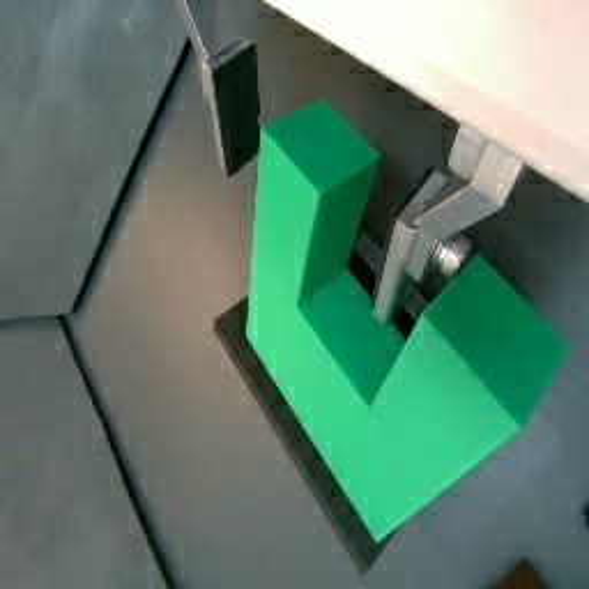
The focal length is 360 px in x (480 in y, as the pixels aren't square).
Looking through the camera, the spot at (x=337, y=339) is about 6 inches away.
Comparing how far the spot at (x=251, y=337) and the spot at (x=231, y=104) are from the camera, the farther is the spot at (x=251, y=337).
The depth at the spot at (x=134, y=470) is 11 inches.
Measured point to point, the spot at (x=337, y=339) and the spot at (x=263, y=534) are 5 inches apart.
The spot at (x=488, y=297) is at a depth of 4 inches.
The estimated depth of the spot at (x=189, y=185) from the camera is 10 inches.
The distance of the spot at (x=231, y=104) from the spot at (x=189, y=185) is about 5 inches.
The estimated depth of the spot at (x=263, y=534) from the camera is 9 inches.
